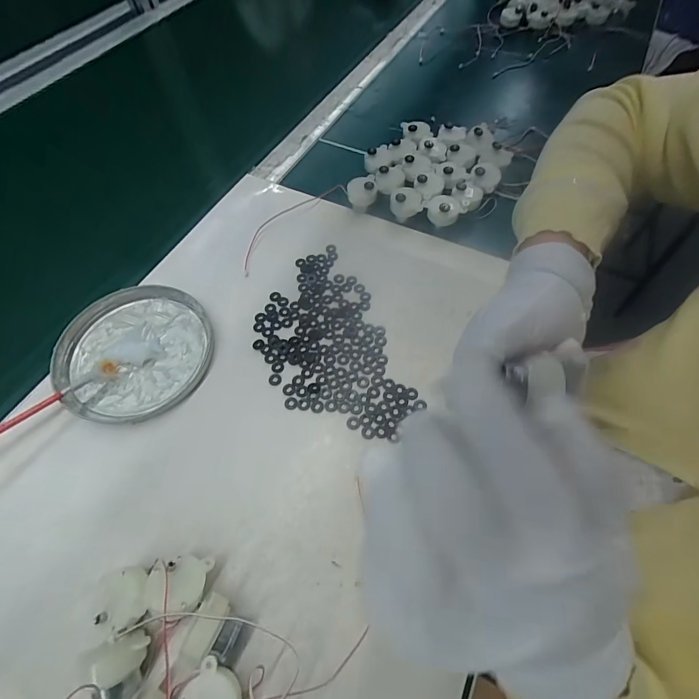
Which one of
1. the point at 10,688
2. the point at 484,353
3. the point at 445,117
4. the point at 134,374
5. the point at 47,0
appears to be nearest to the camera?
the point at 484,353

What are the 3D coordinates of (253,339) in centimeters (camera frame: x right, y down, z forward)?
(-8.7, -0.9, 32.3)

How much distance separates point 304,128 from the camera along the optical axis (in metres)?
0.463

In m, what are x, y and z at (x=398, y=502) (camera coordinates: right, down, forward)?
(0.017, 0.054, 0.125)

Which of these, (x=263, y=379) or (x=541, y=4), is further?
(x=541, y=4)

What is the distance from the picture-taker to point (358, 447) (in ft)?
0.904

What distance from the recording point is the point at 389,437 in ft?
0.916

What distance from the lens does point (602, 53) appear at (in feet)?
1.773

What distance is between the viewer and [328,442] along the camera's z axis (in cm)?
27.8

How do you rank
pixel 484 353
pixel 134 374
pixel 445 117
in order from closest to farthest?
pixel 484 353 < pixel 134 374 < pixel 445 117

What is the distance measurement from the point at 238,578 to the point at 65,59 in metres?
0.792

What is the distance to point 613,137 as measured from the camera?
0.863 ft

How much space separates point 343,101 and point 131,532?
1.813ft

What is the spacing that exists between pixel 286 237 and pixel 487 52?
1.531ft

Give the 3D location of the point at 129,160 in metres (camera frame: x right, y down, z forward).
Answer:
(-0.434, -0.372, 0.703)

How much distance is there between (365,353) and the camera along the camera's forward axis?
31.4 cm

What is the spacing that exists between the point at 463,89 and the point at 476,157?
207 millimetres

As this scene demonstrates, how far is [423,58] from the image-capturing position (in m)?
0.541

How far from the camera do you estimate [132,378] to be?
30.6 cm

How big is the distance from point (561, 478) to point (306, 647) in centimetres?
19.6

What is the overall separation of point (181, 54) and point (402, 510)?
0.919 meters

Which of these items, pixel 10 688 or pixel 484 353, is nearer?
pixel 484 353

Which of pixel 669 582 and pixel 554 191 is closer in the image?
pixel 669 582
